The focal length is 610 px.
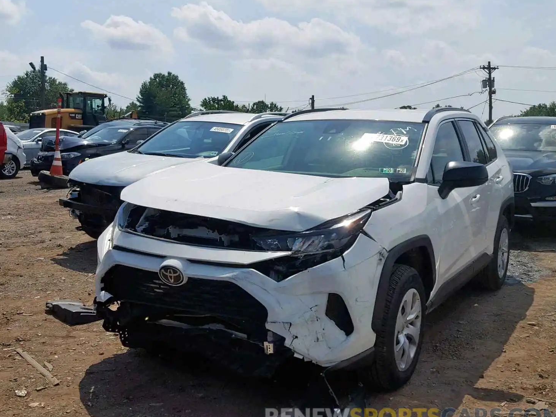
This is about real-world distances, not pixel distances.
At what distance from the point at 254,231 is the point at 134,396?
1270 mm

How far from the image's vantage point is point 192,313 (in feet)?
11.0

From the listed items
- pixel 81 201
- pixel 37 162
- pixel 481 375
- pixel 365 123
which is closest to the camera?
pixel 481 375

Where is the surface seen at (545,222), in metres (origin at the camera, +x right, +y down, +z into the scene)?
(3.64, 0.19, 8.31)

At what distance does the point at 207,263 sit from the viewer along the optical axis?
10.6 ft

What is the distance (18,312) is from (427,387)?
3.38m

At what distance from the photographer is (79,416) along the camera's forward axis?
3353 mm

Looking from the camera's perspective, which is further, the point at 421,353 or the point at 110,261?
the point at 421,353

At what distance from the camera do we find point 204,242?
11.1ft

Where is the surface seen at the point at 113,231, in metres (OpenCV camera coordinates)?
(-1.02, 0.14, 3.79)

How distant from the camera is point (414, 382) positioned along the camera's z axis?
12.8 ft

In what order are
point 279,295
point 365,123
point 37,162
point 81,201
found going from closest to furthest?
point 279,295, point 365,123, point 81,201, point 37,162

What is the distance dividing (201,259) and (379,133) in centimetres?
200

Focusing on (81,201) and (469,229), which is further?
(81,201)

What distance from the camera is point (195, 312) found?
3306 millimetres

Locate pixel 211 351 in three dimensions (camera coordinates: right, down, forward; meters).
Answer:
(-0.37, 0.79, 3.38)

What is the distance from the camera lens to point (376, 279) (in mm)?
3395

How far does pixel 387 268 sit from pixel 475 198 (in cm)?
190

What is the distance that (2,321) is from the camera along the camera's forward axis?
487 cm

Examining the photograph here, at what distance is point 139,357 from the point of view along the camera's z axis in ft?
13.7

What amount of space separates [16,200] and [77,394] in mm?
9288

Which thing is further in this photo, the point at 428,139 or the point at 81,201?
the point at 81,201

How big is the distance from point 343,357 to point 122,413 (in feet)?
4.21
